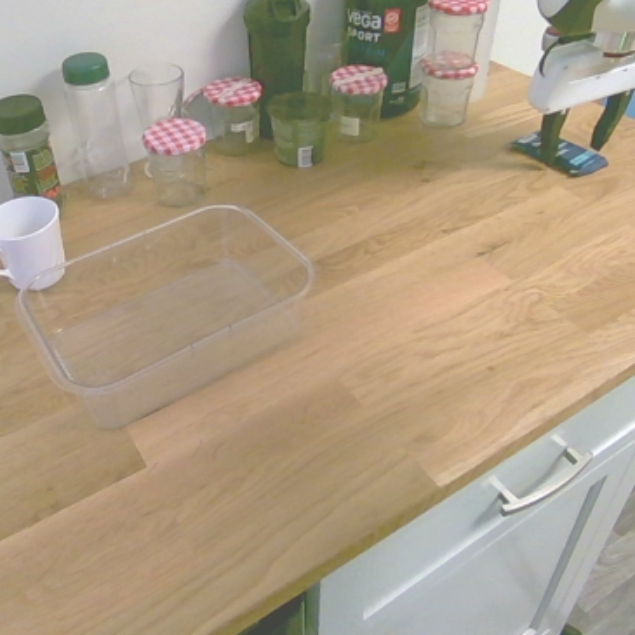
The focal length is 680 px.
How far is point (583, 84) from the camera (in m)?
0.837
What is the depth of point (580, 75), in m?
0.830
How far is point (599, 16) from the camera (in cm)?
67.8
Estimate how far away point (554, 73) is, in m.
0.809
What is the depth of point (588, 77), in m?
0.834
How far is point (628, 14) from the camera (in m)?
0.679
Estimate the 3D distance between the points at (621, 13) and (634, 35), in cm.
13.2
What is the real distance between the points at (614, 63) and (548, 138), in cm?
11.6
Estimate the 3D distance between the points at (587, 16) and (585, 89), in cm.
19.2
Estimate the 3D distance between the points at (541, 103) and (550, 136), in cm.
8.0
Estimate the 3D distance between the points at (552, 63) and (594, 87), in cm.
8.3
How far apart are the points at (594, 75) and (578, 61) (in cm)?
4.3
